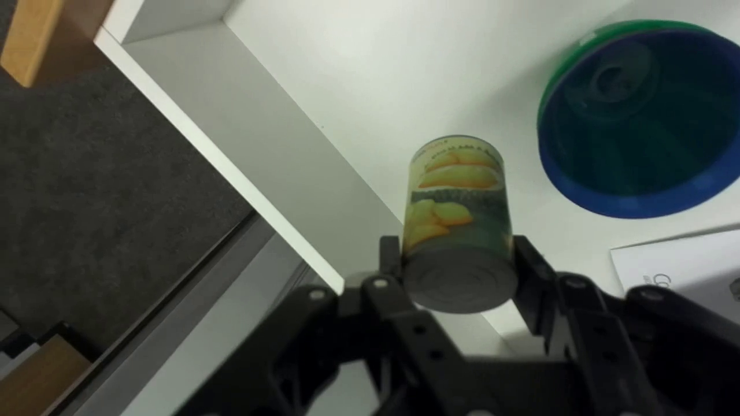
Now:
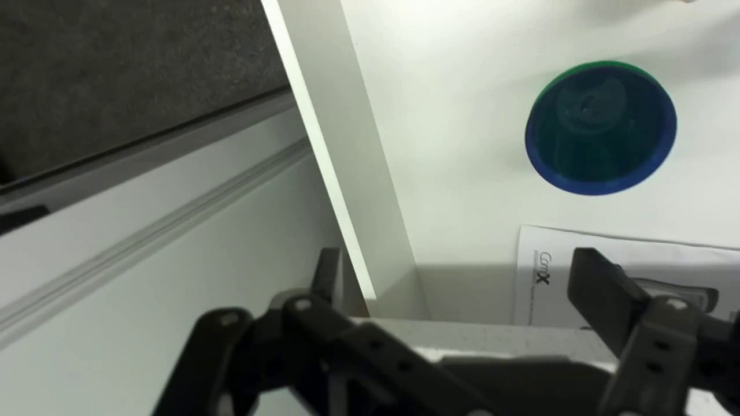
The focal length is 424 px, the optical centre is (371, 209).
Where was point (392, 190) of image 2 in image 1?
hidden
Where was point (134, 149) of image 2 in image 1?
[163, 310]
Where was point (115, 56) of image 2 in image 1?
[138, 207]
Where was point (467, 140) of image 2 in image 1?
hidden
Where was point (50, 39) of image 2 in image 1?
[81, 216]
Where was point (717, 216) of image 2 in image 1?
out of view
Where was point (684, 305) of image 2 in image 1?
on the gripper
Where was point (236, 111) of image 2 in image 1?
[250, 222]
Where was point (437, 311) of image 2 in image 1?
hidden
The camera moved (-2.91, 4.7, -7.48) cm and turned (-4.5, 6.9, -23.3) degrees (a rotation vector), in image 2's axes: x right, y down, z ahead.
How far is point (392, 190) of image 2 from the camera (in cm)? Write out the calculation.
Same point in image 1: hidden, so can't triangulate
Depth by eye ≈ 43.3 cm
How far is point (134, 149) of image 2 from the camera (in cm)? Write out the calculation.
Same point in image 1: (163, 310)
Lens distortion: small
Corrected for the turn = (163, 310) rotated by (4.5, -6.9, 23.3) degrees = (80, 176)
Parallax in x = 80 − 134 = -54 px
Pixels from centre = 80 − 371 = -291 px
Depth = (focal length × move right − pixels from centre × move ahead) / parallax = (424 × (-2.91) − (-291) × (-7.48)) / (-54) = (-1233.84 − 2176.68) / (-54) = -3410.52 / (-54) = 63.2 cm
